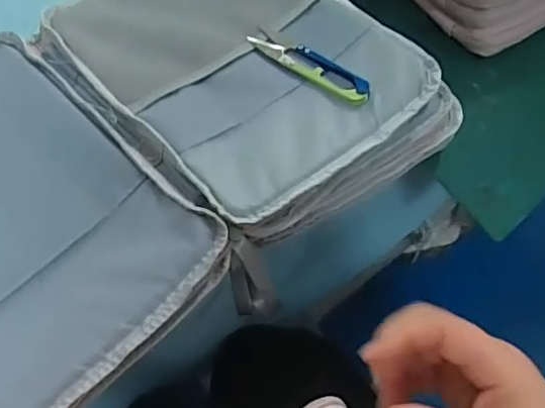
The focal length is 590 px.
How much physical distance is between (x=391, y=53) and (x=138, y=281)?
26.8cm

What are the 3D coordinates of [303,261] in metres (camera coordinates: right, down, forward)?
(0.035, 0.064, 0.657)

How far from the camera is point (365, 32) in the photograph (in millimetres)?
491

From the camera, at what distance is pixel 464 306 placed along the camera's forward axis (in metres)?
1.282

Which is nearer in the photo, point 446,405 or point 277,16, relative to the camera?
point 446,405

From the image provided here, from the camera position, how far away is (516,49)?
22.24 inches

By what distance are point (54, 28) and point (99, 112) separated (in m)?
0.103

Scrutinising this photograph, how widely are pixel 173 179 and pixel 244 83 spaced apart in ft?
0.354

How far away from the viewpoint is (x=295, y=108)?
1.520ft

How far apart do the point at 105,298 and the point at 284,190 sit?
14.3 cm

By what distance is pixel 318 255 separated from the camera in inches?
26.29

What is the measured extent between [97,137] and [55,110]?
47 mm

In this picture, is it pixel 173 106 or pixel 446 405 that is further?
pixel 173 106

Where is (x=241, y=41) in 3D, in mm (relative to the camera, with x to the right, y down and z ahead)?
(-27, -139, 504)

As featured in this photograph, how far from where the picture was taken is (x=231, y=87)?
0.478 meters

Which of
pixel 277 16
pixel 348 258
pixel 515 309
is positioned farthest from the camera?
pixel 515 309

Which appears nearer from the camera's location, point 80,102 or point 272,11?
point 80,102

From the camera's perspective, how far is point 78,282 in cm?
40.4

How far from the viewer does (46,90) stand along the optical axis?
0.472 m

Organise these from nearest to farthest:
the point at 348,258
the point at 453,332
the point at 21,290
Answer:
the point at 453,332 → the point at 21,290 → the point at 348,258

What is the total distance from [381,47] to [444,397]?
10.88 inches

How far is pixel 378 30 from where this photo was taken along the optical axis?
48.9 cm

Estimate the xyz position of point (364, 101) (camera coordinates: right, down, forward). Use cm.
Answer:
(7.2, -8.0, 46.0)
